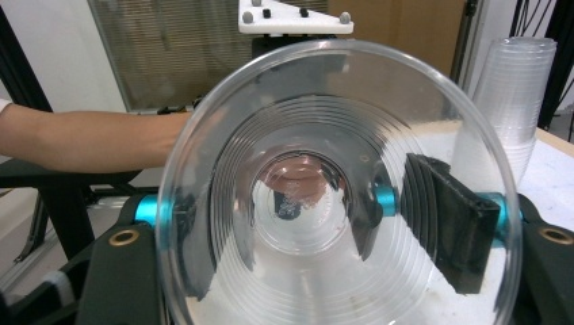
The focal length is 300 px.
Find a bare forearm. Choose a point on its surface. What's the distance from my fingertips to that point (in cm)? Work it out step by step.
Where the fingertips would meet: at (310, 179), depth ≈ 11.2 cm
Bare forearm: at (75, 141), depth ≈ 35.0 cm
Forward = object depth - fingertip depth = 35.0 - 11.2 = 23.8 cm
Right of the fingertips ≈ -26.3 cm
Down from the fingertips ≈ -3.1 cm
Distance = √(forward² + right² + down²) = √(23.8² + (-26.3)² + (-3.1)²) = 35.6 cm
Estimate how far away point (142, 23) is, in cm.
219.4
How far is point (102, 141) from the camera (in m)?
0.349
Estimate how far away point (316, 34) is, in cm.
17.5
